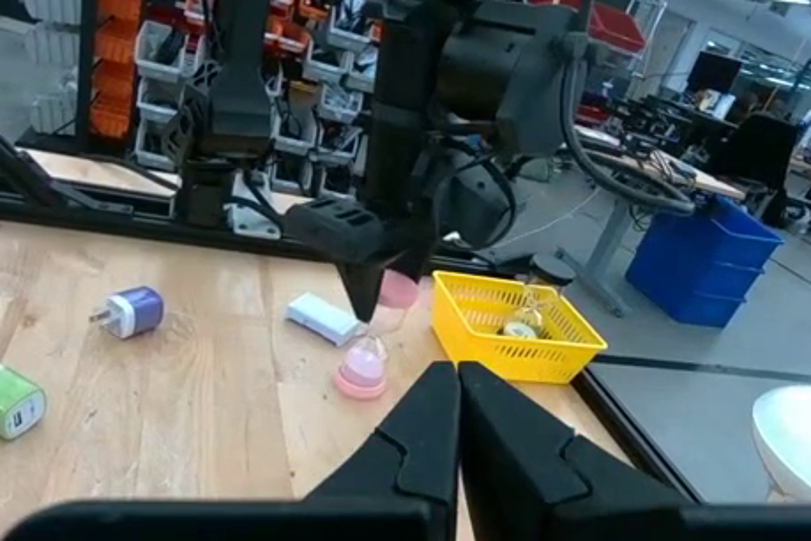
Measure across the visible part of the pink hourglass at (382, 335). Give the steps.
True size: about 10.9 cm
Edges: (351, 397), (410, 280)
Size in pixels = sqrt((410 - 351)^2 + (397 - 280)^2) = 131 px
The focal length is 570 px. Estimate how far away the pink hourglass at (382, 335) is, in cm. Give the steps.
Distance from the camera = focal length * true size / size in pixels = 570 * 10.9 / 131 = 47.4 cm
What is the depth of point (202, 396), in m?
0.413
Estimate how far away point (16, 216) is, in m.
0.532
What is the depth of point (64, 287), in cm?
47.3
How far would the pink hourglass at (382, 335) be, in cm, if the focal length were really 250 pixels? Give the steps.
Distance from the camera = focal length * true size / size in pixels = 250 * 10.9 / 131 = 20.8 cm
